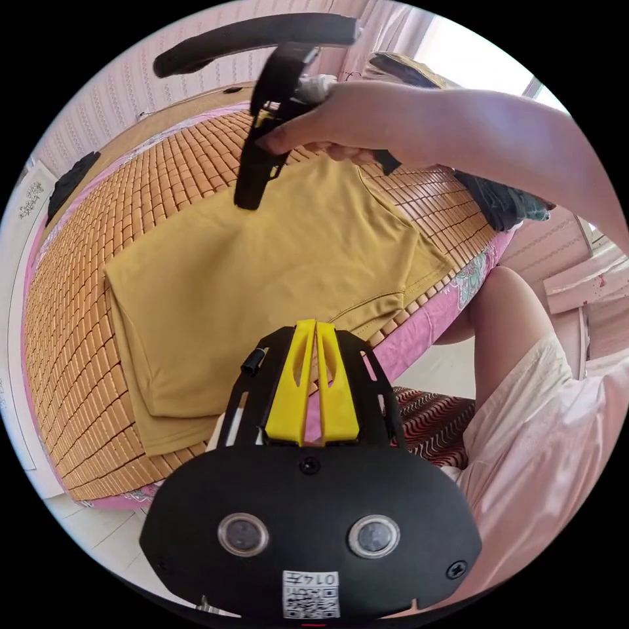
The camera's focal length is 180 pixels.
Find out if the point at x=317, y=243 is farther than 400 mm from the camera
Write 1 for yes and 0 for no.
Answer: 0
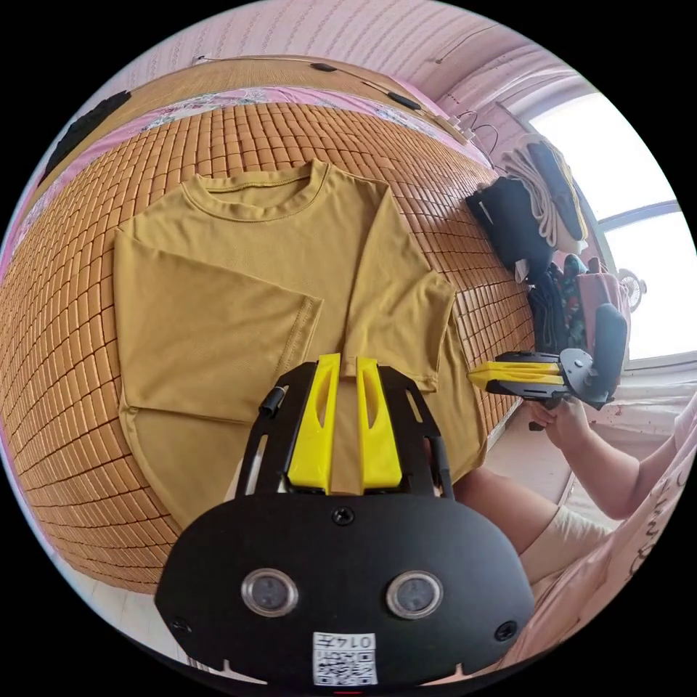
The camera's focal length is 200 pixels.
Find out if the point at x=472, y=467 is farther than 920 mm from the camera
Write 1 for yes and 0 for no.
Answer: 0
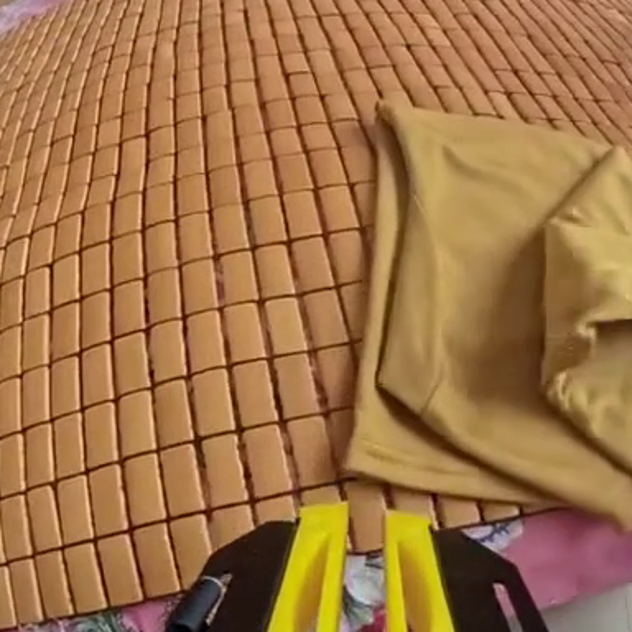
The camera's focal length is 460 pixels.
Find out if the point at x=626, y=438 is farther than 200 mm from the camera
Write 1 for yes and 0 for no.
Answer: 1
